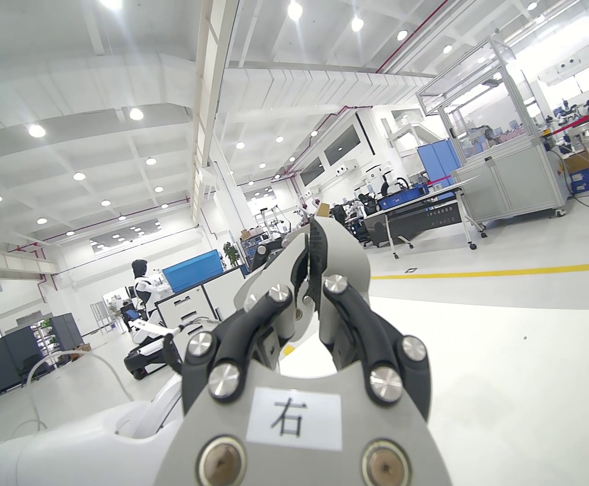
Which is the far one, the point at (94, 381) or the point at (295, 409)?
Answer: The point at (94, 381)
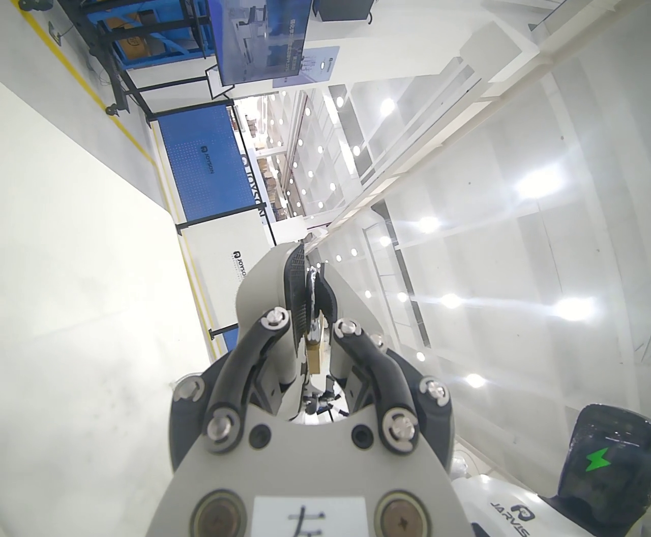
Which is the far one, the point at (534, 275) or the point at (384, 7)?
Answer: The point at (534, 275)
